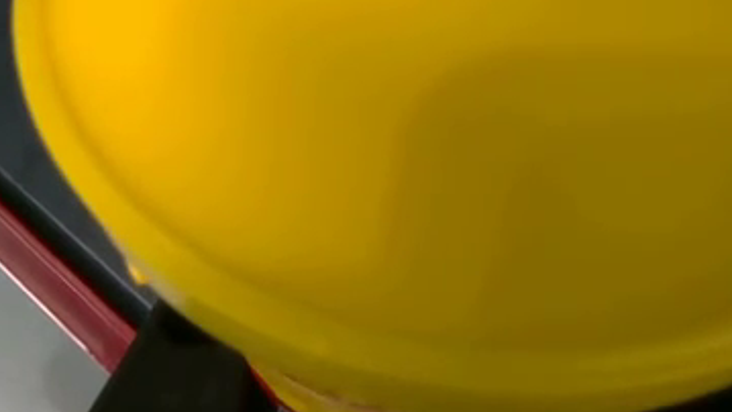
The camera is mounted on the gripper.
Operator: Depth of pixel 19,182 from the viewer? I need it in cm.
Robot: About 30.6cm
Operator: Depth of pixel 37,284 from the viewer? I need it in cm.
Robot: About 29.5cm
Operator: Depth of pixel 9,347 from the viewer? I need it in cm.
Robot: About 116.3cm
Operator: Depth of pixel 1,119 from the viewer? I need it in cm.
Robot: About 32.1cm
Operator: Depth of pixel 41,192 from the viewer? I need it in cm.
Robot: About 30.4cm
